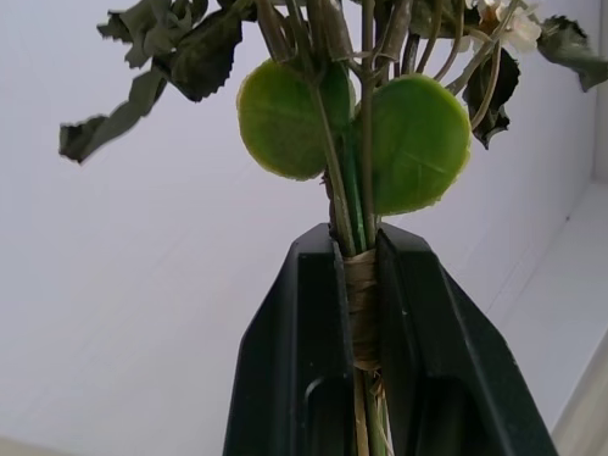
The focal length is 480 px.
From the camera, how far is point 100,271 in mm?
581

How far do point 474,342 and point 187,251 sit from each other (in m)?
0.626

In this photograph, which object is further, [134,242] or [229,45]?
[134,242]

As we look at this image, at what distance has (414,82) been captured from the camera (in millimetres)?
90

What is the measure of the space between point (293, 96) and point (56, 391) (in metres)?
0.633

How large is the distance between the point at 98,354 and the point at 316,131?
621mm

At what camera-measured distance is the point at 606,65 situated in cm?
12.4

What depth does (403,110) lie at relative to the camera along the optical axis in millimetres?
89

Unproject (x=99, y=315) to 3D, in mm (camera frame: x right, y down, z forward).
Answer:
(-255, 109, 603)

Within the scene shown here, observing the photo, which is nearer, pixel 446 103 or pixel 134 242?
pixel 446 103

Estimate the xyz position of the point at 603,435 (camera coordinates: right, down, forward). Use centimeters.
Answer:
(68.8, 47.7, 111.0)

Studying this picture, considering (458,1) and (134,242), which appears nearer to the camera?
(458,1)

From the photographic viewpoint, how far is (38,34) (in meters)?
0.441

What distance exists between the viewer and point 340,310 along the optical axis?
7.1 cm

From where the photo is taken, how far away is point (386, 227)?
0.309 ft

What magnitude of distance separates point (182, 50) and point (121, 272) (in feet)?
1.817

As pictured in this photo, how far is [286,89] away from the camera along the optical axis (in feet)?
0.302

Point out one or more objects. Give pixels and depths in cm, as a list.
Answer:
- bound stems (364, 302): 9.0 cm
